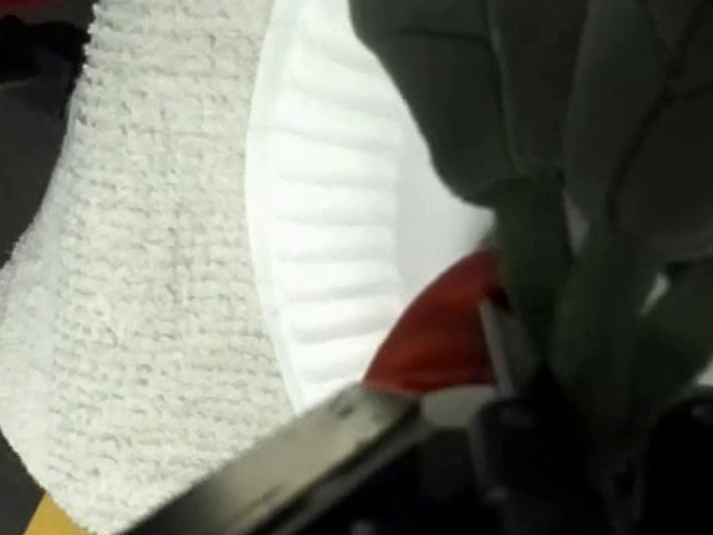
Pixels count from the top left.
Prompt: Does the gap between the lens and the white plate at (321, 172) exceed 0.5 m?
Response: no

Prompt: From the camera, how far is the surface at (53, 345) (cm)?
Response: The camera is 26.6 cm from the surface at (53, 345).

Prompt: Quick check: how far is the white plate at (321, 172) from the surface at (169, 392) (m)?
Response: Just about 0.072 m.

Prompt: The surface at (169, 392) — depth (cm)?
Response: Approximately 26.0 cm.

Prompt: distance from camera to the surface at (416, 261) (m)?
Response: Close to 0.227 m.

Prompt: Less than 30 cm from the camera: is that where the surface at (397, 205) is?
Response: yes

